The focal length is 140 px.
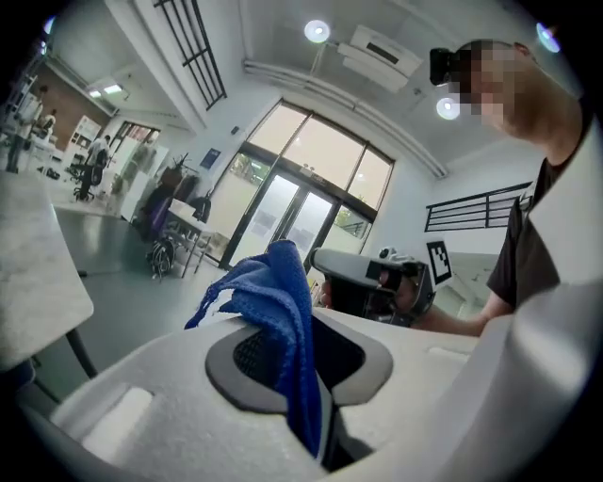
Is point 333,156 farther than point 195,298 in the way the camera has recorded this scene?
Yes

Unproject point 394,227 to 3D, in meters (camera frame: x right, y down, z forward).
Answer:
(2.126, -0.234, 2.817)

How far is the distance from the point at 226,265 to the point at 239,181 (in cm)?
185.5

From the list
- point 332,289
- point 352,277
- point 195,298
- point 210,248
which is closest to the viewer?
point 352,277

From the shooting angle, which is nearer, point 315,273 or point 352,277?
point 352,277

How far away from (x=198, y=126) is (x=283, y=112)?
215.7 centimetres

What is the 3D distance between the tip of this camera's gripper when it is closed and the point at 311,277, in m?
2.98

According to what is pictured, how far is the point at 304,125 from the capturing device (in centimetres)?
309.4

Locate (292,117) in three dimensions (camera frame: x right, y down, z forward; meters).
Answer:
(-0.165, -3.171, 3.064)

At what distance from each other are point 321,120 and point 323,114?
21.1 centimetres

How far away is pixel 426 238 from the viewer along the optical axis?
8.789 feet

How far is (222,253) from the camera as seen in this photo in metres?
2.83

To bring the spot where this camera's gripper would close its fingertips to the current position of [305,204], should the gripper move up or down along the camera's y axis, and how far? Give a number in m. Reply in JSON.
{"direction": "up", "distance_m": 0.774}

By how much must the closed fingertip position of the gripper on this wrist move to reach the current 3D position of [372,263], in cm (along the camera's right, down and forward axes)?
(7.9, -2.3, 4.5)

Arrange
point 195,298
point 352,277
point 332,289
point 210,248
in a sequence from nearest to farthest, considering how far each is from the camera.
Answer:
point 352,277 → point 332,289 → point 195,298 → point 210,248

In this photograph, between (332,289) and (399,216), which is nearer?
(332,289)

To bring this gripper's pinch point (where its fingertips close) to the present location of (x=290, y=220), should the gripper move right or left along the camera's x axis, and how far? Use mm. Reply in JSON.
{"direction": "left", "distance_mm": 182}

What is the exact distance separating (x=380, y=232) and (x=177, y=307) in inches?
138.62

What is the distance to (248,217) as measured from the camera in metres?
2.87

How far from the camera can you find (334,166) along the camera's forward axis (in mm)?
3142

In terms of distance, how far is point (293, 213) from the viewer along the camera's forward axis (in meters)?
2.99

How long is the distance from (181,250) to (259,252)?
151.1 centimetres

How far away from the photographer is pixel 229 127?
2569 millimetres

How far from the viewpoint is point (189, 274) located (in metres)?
1.86

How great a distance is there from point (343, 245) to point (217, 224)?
281.1 centimetres

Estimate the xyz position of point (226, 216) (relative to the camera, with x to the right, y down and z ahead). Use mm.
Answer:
(-1555, -470, 2850)

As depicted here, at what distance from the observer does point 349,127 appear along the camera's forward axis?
318.6cm
